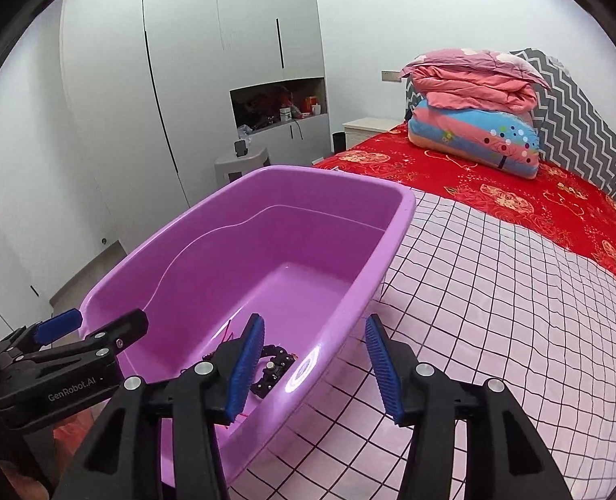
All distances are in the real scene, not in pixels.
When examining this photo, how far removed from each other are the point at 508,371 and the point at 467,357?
7.7cm

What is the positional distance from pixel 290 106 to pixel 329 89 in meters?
0.426

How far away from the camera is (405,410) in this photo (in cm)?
6.3

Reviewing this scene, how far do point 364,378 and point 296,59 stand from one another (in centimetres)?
220.3

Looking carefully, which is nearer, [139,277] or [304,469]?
[304,469]

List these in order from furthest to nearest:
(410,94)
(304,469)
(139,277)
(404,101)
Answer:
1. (404,101)
2. (410,94)
3. (139,277)
4. (304,469)

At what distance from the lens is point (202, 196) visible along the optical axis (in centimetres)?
155.8

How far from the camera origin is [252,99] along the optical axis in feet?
6.087

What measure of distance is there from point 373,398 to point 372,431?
4.4 cm

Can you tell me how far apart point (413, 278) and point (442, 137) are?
0.807 meters

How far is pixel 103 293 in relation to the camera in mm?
205

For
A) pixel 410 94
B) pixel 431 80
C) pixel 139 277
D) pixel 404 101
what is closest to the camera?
pixel 139 277

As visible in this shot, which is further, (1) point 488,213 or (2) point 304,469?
(1) point 488,213

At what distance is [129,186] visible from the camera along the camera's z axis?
1.143m

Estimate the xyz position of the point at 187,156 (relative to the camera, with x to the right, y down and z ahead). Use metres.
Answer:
(-0.761, -0.596, 1.359)

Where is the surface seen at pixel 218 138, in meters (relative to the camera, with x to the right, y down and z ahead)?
(-0.598, -0.754, 1.472)

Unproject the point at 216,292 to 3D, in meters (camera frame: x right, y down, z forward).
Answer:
(-0.139, 0.063, 0.356)

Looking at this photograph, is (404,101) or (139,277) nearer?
(139,277)

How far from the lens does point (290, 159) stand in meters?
2.039

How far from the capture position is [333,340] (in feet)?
0.450

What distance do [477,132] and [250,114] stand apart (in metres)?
1.692

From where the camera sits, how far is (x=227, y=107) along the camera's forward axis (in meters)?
1.411

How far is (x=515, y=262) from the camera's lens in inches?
15.93
